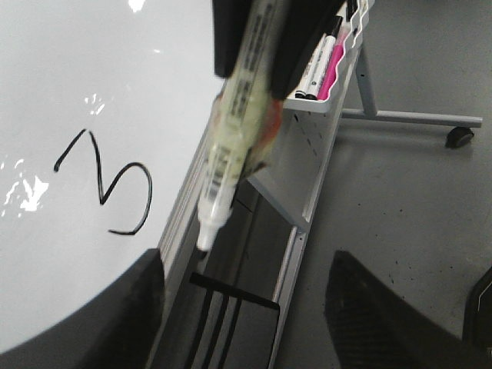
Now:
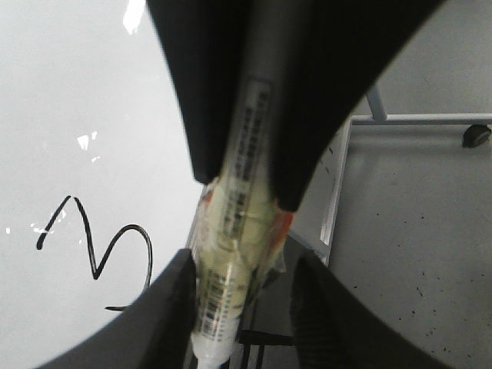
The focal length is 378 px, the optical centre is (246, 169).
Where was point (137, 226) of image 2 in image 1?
[140, 164]
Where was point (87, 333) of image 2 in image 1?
[91, 249]
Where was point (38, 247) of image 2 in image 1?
[55, 170]
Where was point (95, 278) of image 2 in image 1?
[101, 204]
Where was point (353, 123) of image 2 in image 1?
[343, 115]
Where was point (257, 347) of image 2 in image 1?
[235, 299]
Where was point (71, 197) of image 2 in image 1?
[86, 130]
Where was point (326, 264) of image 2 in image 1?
[305, 239]
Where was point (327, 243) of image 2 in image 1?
[308, 221]
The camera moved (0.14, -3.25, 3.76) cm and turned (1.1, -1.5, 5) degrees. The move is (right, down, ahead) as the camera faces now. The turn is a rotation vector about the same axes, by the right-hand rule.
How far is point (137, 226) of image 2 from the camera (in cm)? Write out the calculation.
Same point in image 1: (140, 164)
Lens distortion: small
With the camera's turn undone = (140, 164) rotated by (-1.1, 1.5, -5) degrees = (151, 180)
Parallax in y = 180 − 226 = -46 px
Pixels from centre = 180 − 169 = 11 px
Depth = (focal length × move down − pixels from centre × move ahead) / parallax = (378 × (-3.25) − 11 × 3.76) / (-46) = (-1228.5 − 41.36) / (-46) = -1269.86 / (-46) = 27.6 cm
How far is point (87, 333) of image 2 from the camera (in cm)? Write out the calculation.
Same point in image 1: (91, 249)
Lens distortion: small
With the camera's turn undone = (91, 249) rotated by (-1.1, 1.5, -5) degrees = (110, 268)
Parallax in y = 268 − 333 = -65 px
Pixels from centre = 268 − 169 = 99 px
Depth = (focal length × move down − pixels from centre × move ahead) / parallax = (378 × (-3.25) − 99 × 3.76) / (-65) = (-1228.5 − 372.24) / (-65) = -1600.74 / (-65) = 24.6 cm
